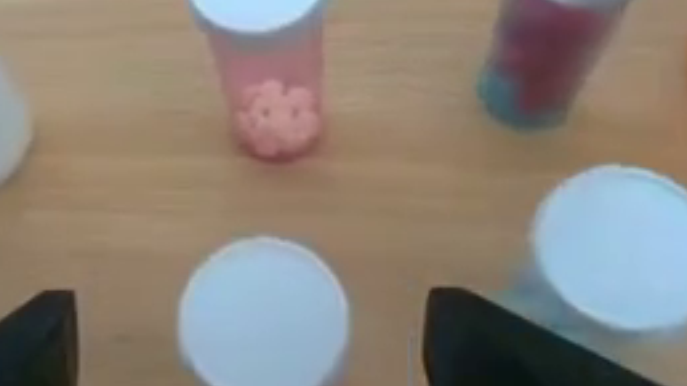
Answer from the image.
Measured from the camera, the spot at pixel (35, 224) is 0.205 meters away.
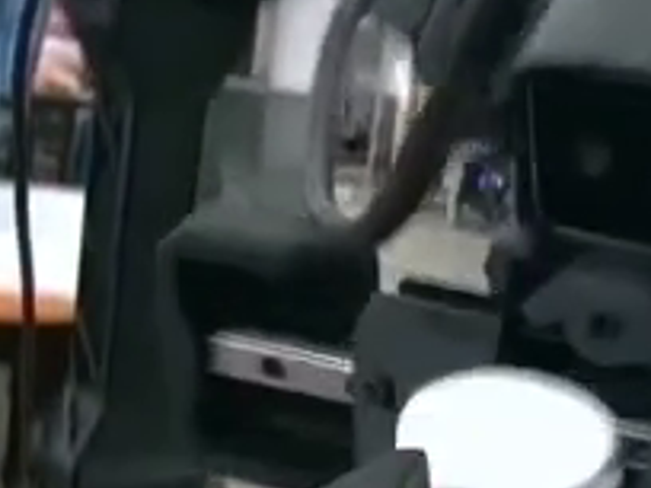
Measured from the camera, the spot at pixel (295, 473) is 0.246 meters away.
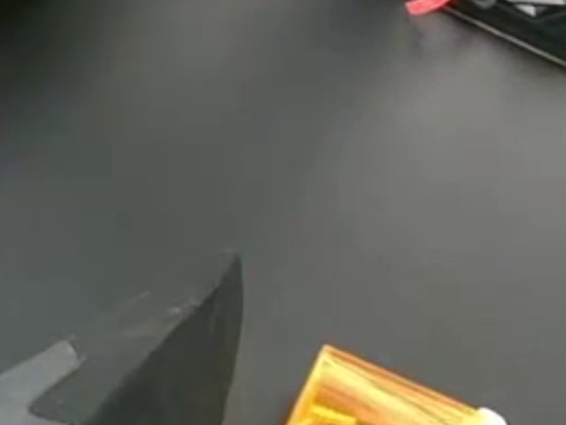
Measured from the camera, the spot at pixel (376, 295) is 0.310 meters away.
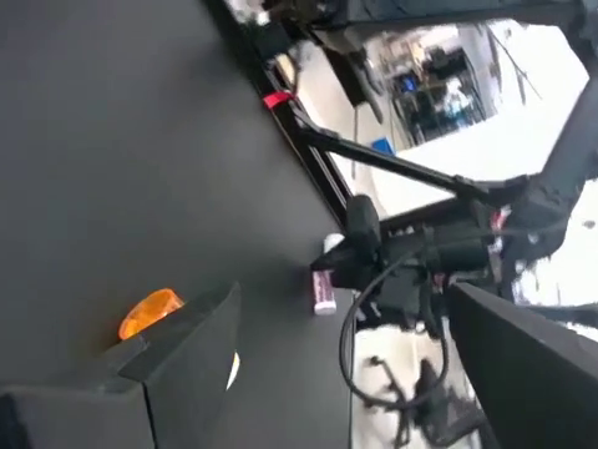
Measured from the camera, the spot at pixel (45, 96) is 0.249 meters away.
